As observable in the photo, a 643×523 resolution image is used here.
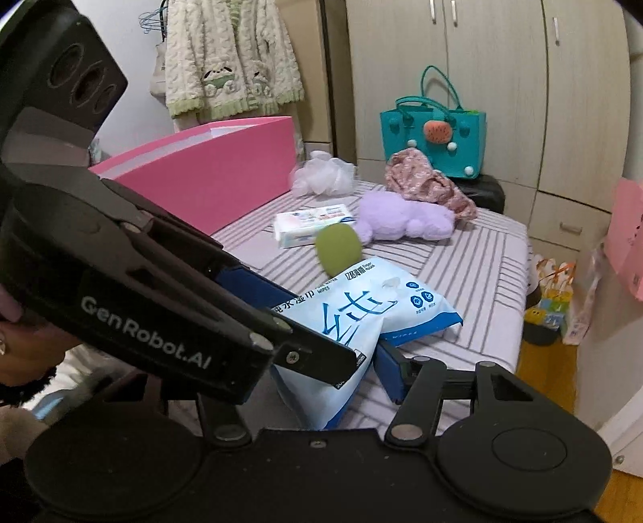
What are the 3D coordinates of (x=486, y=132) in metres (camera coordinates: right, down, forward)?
(0.555, -0.475, 0.782)

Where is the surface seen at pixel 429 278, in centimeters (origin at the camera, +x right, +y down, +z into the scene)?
(9.4, 0.0, 23.7)

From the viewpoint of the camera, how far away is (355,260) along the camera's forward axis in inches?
9.16

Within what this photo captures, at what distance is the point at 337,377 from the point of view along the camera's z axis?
0.393ft

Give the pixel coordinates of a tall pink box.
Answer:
(209,173)

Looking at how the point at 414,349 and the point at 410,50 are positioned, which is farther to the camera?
the point at 410,50

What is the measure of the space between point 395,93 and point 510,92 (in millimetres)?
397

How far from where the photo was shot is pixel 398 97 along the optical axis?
862 mm

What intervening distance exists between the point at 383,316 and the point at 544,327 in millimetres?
1122

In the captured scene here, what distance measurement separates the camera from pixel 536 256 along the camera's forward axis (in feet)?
2.966

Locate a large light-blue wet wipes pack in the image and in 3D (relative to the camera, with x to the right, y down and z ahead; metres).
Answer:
(362,310), at (0.025, 0.018, 0.162)

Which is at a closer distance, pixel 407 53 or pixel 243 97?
pixel 407 53

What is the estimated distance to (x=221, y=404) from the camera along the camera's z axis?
0.234ft

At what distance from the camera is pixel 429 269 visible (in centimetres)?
24.7

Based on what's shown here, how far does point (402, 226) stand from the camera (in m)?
0.269

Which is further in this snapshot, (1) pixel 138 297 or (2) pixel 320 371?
(2) pixel 320 371

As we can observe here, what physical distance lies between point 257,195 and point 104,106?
27.5cm

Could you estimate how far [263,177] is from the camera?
14.59 inches

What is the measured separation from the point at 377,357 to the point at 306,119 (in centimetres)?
128.7
